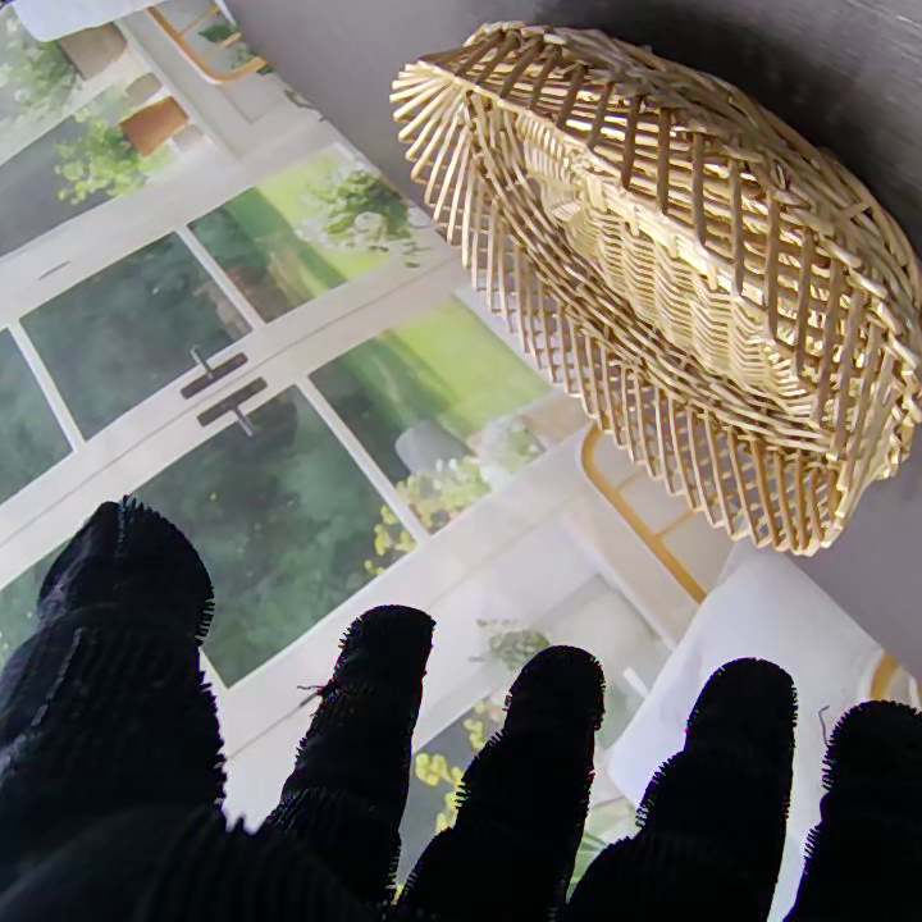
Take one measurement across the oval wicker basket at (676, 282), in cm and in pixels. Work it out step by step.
Real span ≈ 24.4 cm
Edge pixels: (452, 49), (902, 463)
Apparent span = √((902 − 452)² + (463 − 49)²) = 611 px
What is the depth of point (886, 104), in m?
0.213
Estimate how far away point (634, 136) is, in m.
0.232
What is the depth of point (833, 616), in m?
0.514
